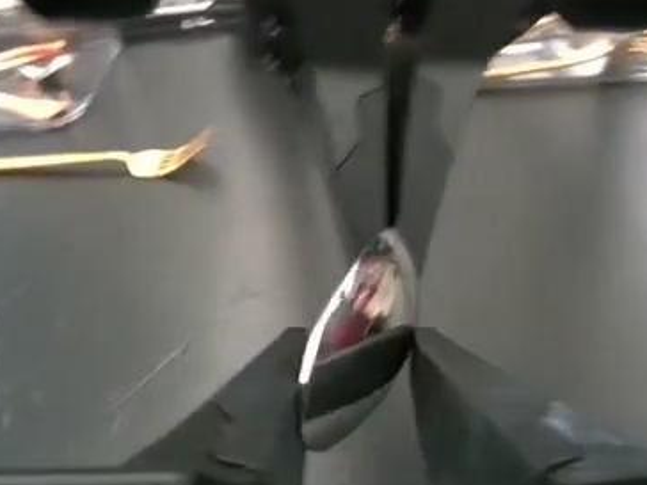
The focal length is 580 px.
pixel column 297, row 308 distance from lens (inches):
10.9
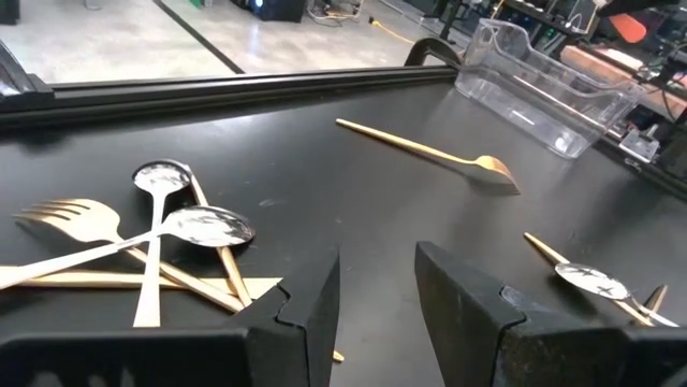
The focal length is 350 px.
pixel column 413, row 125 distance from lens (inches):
16.7
